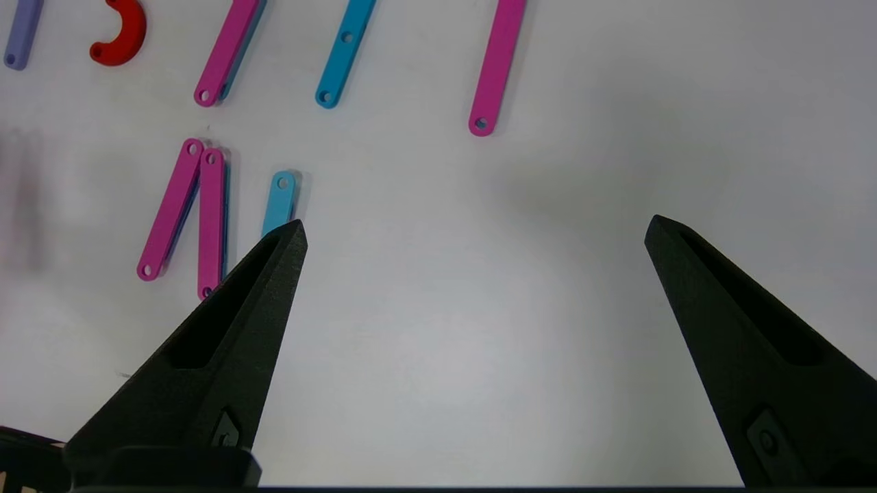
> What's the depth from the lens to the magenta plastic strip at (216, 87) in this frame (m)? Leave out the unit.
0.368
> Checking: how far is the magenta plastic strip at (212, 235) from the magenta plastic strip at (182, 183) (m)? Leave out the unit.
0.053
